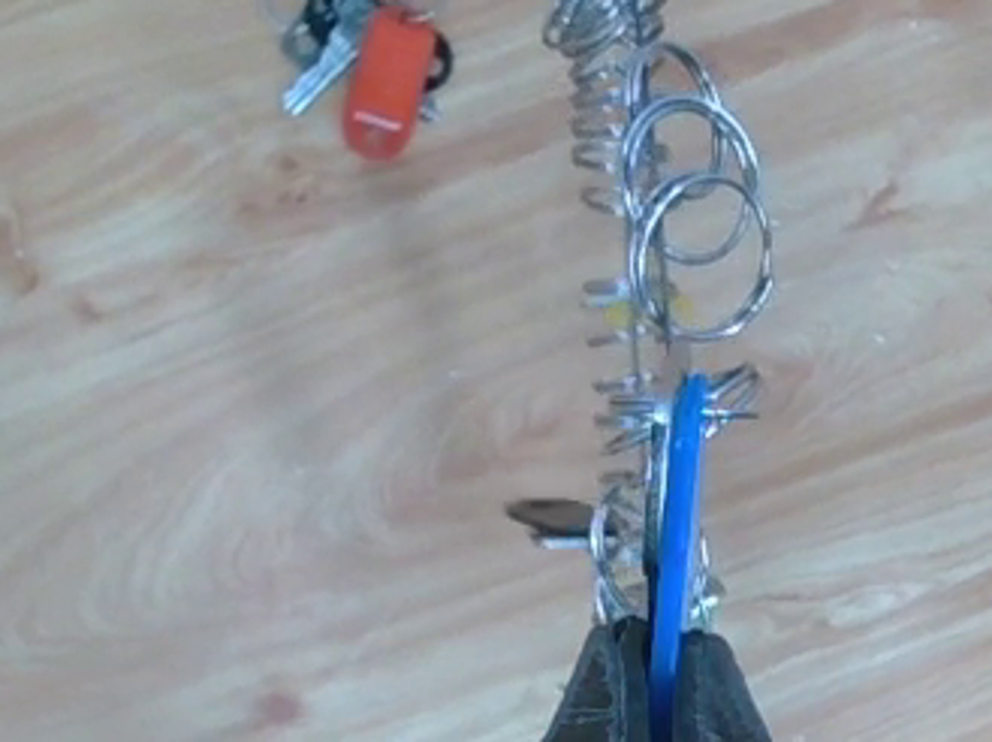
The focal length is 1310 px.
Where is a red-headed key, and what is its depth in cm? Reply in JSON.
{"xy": [399, 46], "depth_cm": 40.9}
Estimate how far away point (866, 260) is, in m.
0.448
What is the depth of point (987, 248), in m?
0.454
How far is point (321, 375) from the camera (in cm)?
42.5
